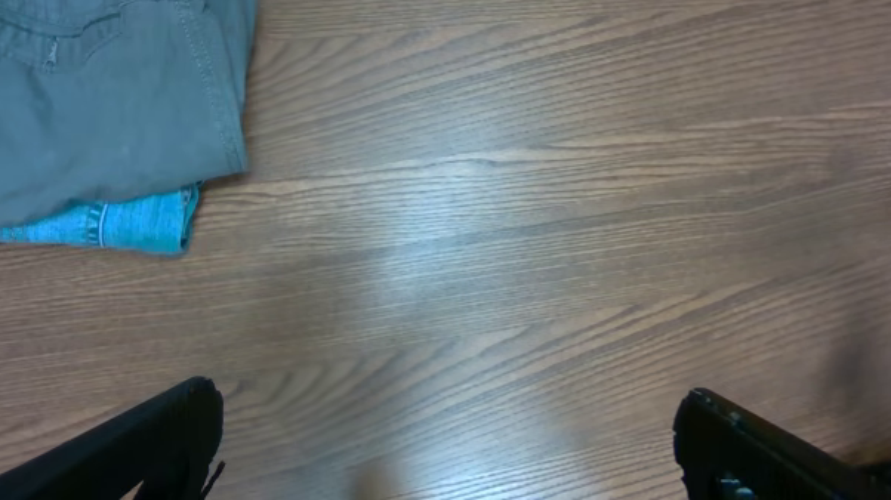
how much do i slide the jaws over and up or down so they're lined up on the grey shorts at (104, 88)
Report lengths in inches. left by 9 / up by 1
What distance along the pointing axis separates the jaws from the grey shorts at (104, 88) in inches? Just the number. 10
